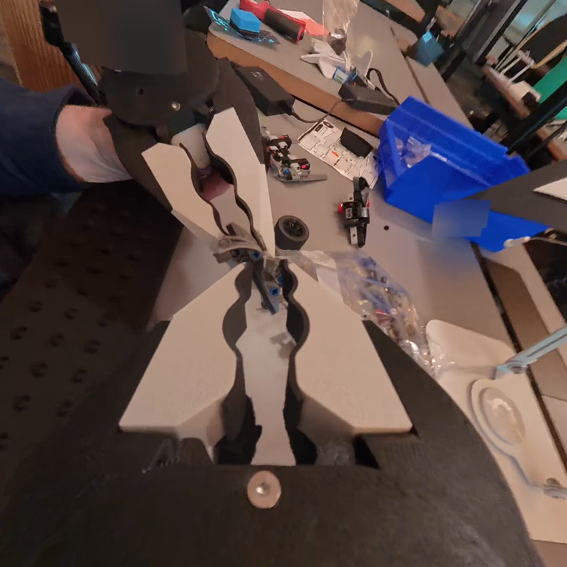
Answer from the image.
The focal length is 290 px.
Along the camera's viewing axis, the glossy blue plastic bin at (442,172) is 46.1cm out.
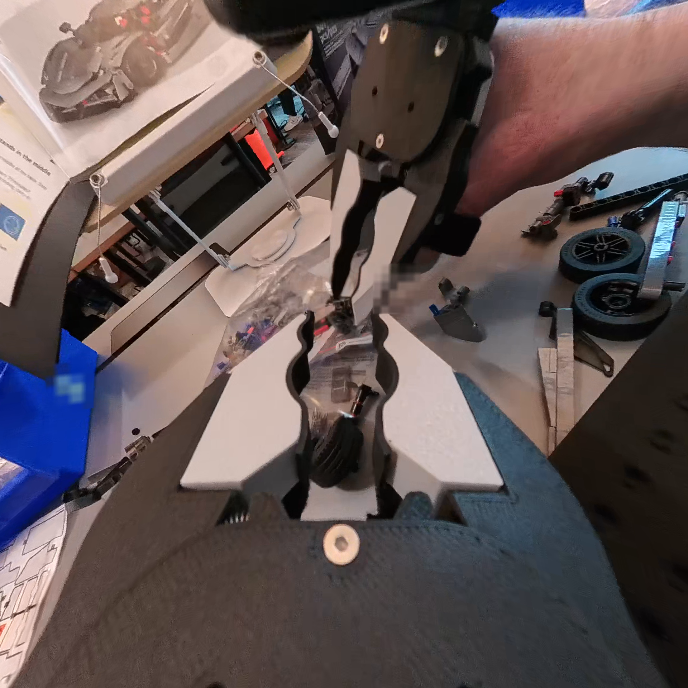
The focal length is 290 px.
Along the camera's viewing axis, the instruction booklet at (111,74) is 26.3cm out.
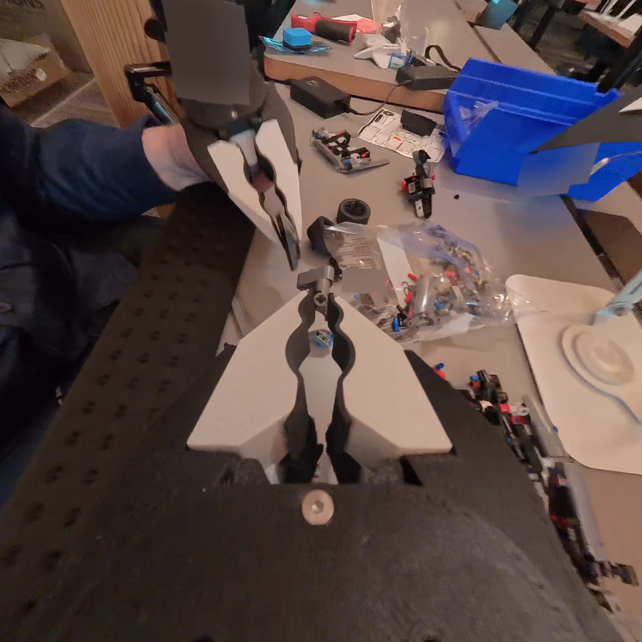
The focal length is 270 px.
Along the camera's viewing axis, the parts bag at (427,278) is 31.9cm out.
